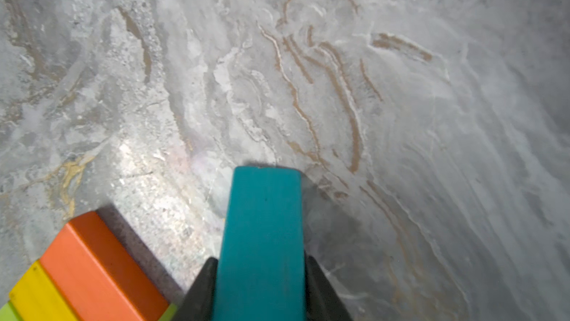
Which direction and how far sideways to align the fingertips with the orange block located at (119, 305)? left 6 centimetres
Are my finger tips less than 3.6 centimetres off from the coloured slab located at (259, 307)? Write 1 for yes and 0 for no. 1
